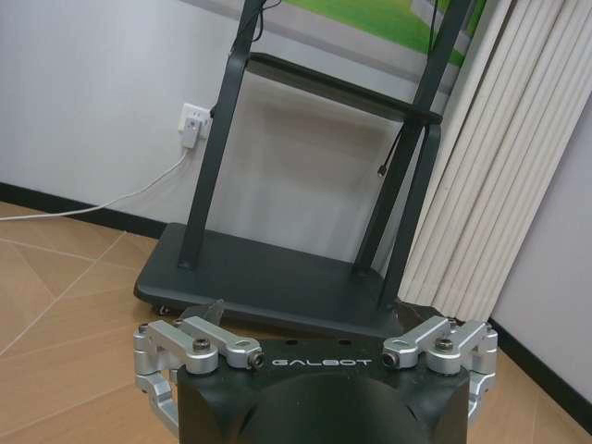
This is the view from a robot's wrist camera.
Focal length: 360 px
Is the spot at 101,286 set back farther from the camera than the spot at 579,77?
Nope.

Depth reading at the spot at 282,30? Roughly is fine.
40 inches.

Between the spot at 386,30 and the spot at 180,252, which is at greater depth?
The spot at 386,30.

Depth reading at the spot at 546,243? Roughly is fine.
43 inches.

